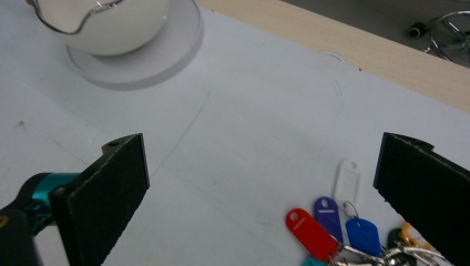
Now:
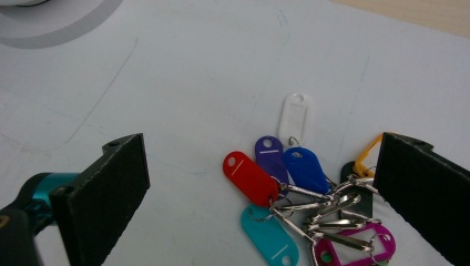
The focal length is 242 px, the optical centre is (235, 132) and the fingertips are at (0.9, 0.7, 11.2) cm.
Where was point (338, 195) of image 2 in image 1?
[388, 259]
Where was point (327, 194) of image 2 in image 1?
[379, 257]
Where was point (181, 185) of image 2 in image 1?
[248, 232]
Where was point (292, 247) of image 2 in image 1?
out of view
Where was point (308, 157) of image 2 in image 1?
[369, 228]
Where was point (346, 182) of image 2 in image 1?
[395, 248]
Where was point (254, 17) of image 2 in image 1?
[312, 84]
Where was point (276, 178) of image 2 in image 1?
[334, 238]
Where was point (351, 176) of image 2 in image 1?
[400, 244]
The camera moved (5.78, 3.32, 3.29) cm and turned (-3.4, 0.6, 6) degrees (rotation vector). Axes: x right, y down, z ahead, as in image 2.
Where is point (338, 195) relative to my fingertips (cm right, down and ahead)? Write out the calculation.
Same point in image 1: (388, 259)
Lens distortion: small
With the camera's turn undone = (388, 259) rotated by (3.4, -0.6, -6) degrees = (392, 225)
Parallax in x = 392 - 338 = 54 px
Pixels from centre = 392 - 235 = 157 px
Depth = (focal length * move right - pixels from centre * move ahead) / parallax = (242 * 5.78 - 157 * 3.29) / 54 = (1398.76 - 516.53) / 54 = 882.23 / 54 = 16.3 cm
Right of the camera = (x - centre x) * depth / focal length = (338 - 235) * 16.3 / 242 = 6.9 cm
Down from the camera = (y - centre y) * depth / focal length = (195 - 132) * 16.3 / 242 = 4.2 cm
Offset = (right, down, depth) - fingertips = (6.9, 4.2, 16.3) - (0.9, 0.7, 11.2) = (6.0, 3.5, 5.1) cm
Is that point where the fingertips would close? no
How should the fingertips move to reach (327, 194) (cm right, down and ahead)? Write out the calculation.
Same point in image 1: (379, 257)
Lens distortion: small
With the camera's turn undone = (379, 257) rotated by (3.4, -0.6, -6) degrees = (383, 224)
Parallax in x = 383 - 327 = 56 px
Pixels from centre = 383 - 235 = 148 px
Depth = (focal length * move right - pixels from centre * move ahead) / parallax = (242 * 5.78 - 148 * 3.29) / 56 = (1398.76 - 486.92) / 56 = 911.84 / 56 = 16.3 cm
Right of the camera = (x - centre x) * depth / focal length = (327 - 235) * 16.3 / 242 = 6.2 cm
Down from the camera = (y - centre y) * depth / focal length = (194 - 132) * 16.3 / 242 = 4.2 cm
Offset = (right, down, depth) - fingertips = (6.2, 4.2, 16.3) - (0.9, 0.7, 11.2) = (5.3, 3.5, 5.1) cm
Is that point where the fingertips would close? no
